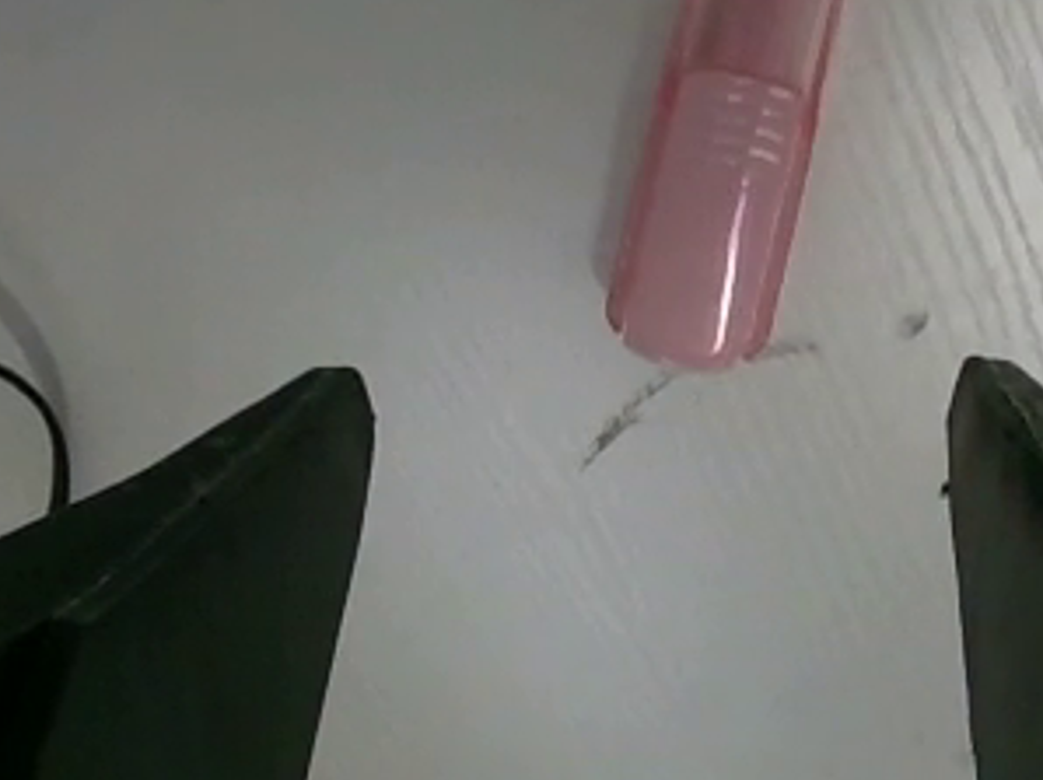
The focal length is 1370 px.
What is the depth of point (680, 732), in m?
0.257
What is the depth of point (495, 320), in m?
0.227
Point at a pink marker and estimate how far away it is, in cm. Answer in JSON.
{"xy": [736, 103], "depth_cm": 20.3}
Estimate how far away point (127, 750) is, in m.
0.083
